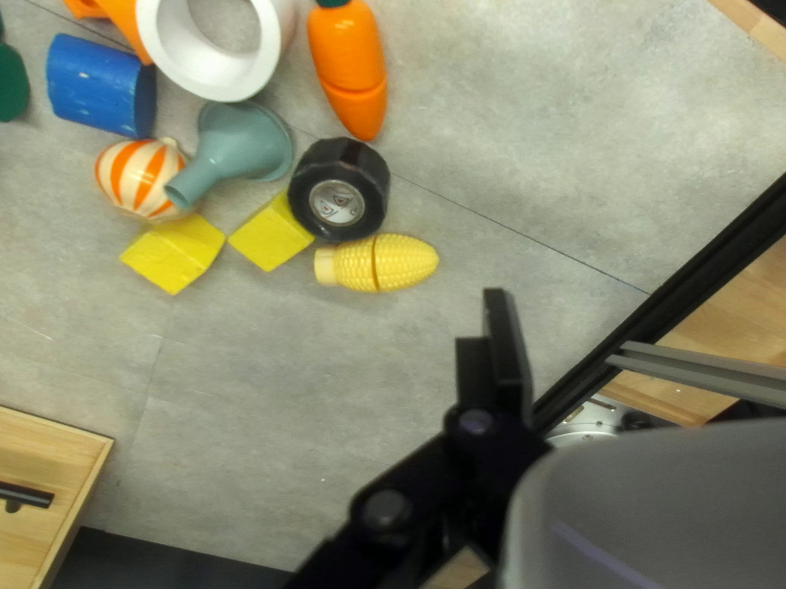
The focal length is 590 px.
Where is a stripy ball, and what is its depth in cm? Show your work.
Position in the image: (137, 164)
Edge pixels: (137, 140), (144, 220)
Span in the image = √((144 − 137)² + (220 − 140)²) = 80 px
Physical span ≈ 4.2 cm
Distance from the camera = focal length × physical span ÷ span in the image = 590 × 4.2 ÷ 80 = 31.0 cm
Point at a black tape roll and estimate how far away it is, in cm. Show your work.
Position in the image: (341, 179)
Edge pixels: (293, 174), (386, 205)
Span in the image = √((386 − 293)² + (205 − 174)²) = 98 px
Physical span ≈ 5.3 cm
Distance from the camera = focal length × physical span ÷ span in the image = 590 × 5.3 ÷ 98 = 31.9 cm
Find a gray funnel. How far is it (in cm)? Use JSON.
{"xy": [246, 150], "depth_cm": 32.3}
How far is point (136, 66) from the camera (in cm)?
29.2
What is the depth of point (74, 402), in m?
0.523
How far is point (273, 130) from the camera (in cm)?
32.4
